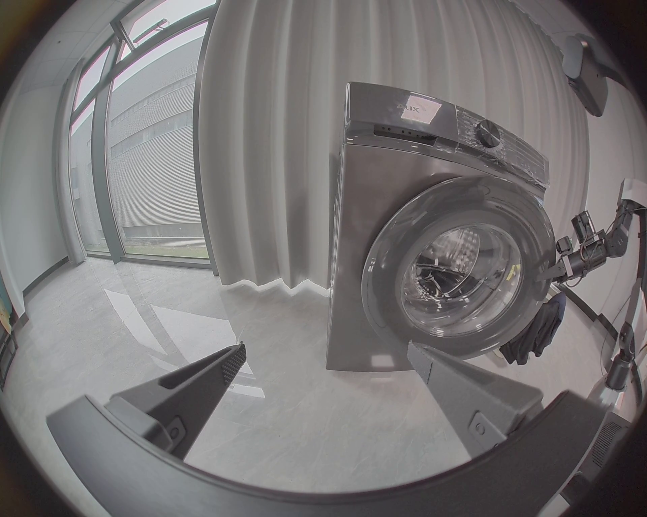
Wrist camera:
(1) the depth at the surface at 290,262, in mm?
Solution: About 951mm
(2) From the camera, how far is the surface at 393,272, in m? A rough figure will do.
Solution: About 0.36m
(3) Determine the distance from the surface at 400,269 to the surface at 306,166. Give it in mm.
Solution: About 666mm
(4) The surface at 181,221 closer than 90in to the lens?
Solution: Yep
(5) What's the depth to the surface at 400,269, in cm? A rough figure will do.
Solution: About 35cm
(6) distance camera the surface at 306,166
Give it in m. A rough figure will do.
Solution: About 0.77m
